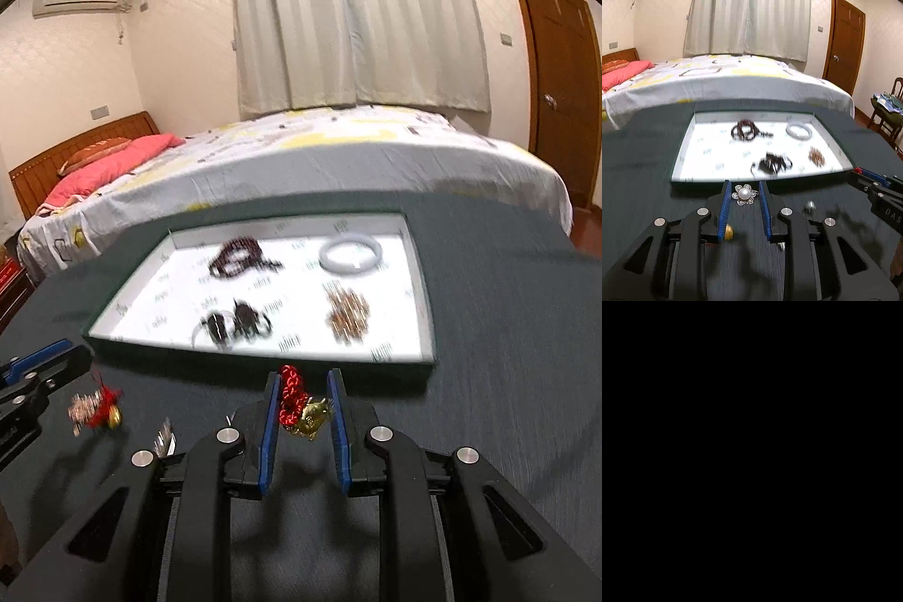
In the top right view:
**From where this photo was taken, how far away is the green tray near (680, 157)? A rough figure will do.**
23 cm

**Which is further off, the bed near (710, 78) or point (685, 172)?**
the bed near (710, 78)

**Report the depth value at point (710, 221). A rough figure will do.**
7 cm

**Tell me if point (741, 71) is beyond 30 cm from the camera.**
yep

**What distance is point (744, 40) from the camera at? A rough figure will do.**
140 cm

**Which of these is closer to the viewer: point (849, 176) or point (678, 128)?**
point (849, 176)

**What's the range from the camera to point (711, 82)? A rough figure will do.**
50 cm

